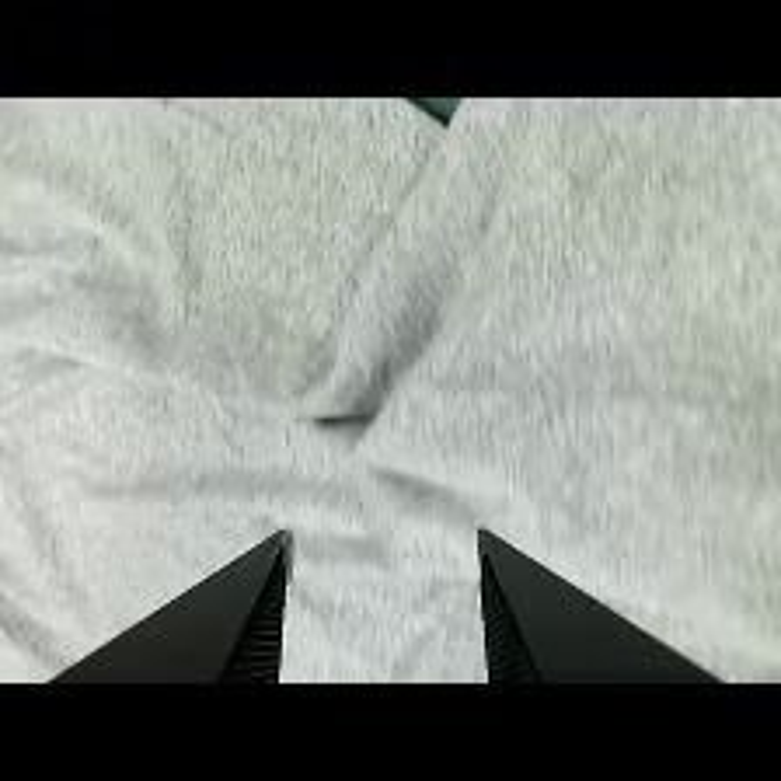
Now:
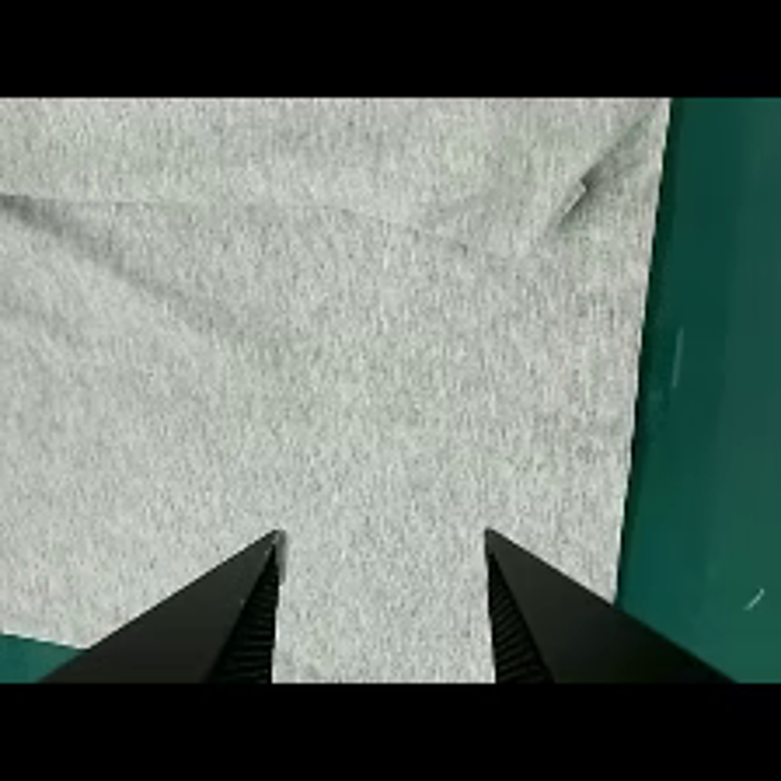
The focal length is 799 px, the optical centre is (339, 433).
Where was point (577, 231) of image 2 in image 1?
out of view
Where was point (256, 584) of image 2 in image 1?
on the gripper
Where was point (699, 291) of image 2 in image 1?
out of view
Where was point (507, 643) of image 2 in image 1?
on the gripper
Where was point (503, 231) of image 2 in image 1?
out of view
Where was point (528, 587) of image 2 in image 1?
on the gripper
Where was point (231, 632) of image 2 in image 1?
on the gripper
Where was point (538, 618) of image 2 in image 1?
on the gripper
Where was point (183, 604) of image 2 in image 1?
on the gripper
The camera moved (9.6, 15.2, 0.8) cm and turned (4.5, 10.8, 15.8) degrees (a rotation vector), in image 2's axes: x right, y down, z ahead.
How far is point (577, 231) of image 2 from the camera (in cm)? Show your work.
Match in image 1: out of view, so can't triangulate
Depth by eye ≈ 26.5 cm
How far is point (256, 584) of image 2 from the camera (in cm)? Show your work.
Match in image 1: it moves with the camera, so can't triangulate
Depth by eye ≈ 14.3 cm
